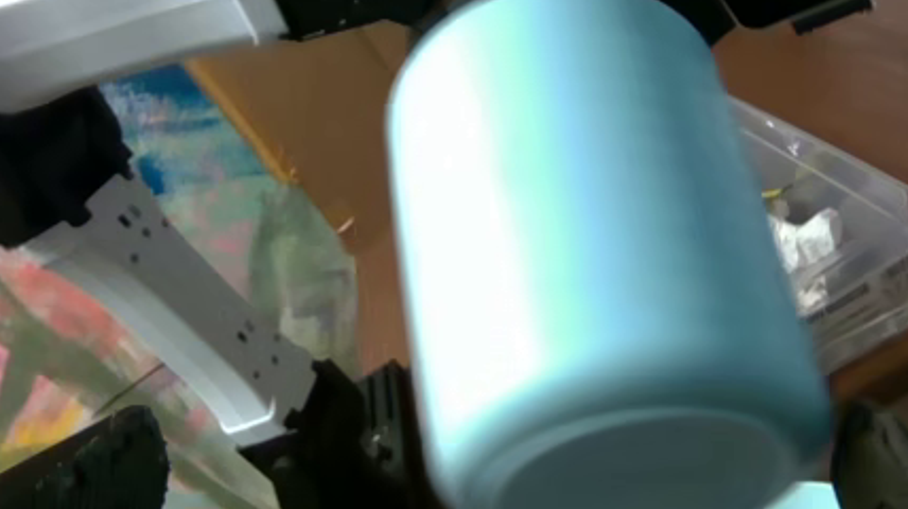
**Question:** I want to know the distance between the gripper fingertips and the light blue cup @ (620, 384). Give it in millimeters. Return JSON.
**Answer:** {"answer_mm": 24}

